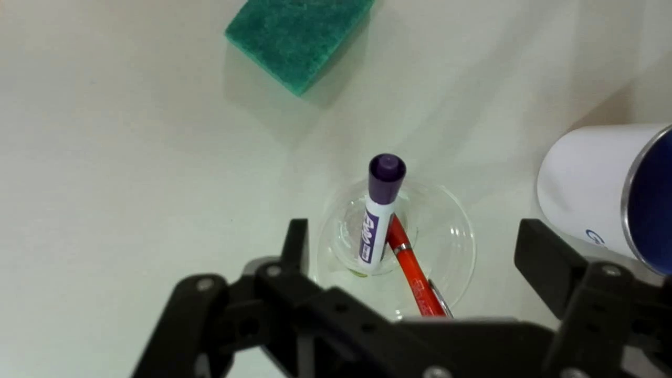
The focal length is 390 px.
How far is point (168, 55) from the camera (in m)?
0.256
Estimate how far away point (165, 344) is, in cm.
8.6
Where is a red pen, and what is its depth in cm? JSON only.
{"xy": [428, 302], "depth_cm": 22.7}
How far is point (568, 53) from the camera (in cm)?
29.6
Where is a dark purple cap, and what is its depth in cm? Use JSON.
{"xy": [386, 166], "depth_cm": 18.6}
